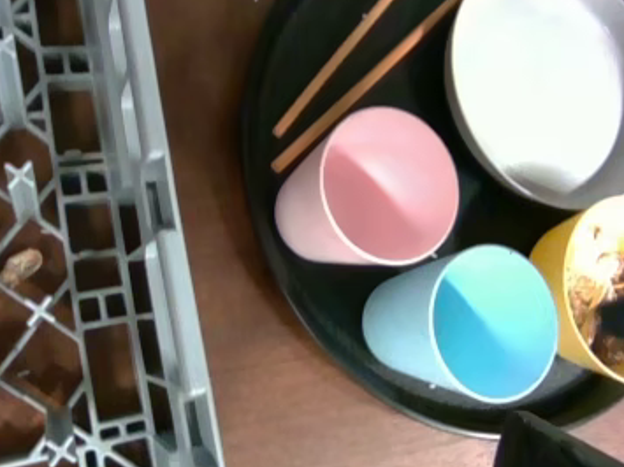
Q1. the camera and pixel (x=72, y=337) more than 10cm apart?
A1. yes

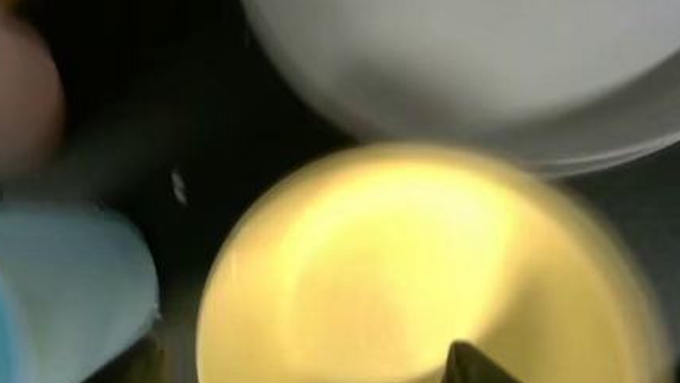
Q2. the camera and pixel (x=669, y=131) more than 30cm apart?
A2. no

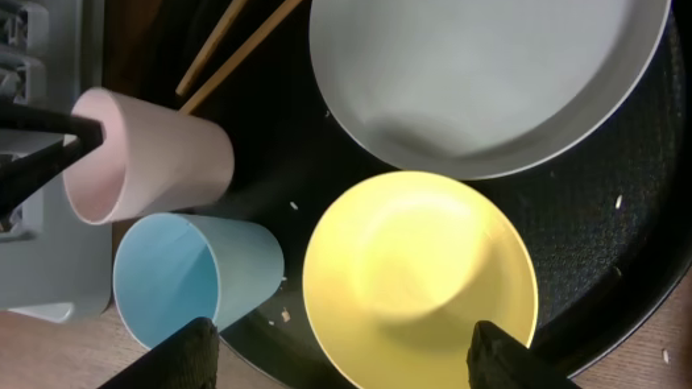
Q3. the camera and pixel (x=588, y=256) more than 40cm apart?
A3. no

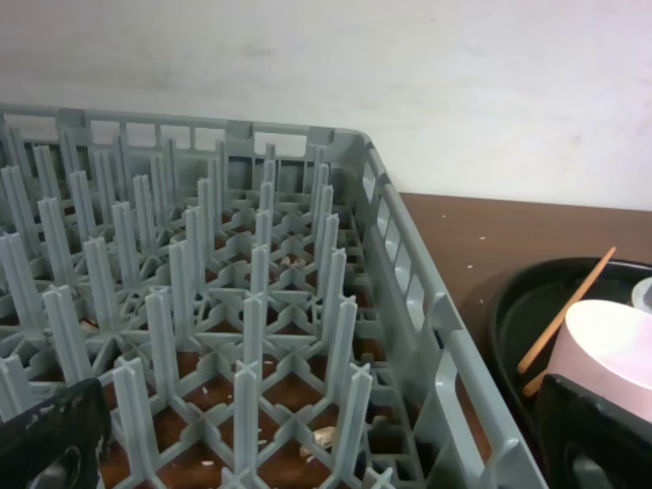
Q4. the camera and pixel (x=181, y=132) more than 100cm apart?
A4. no

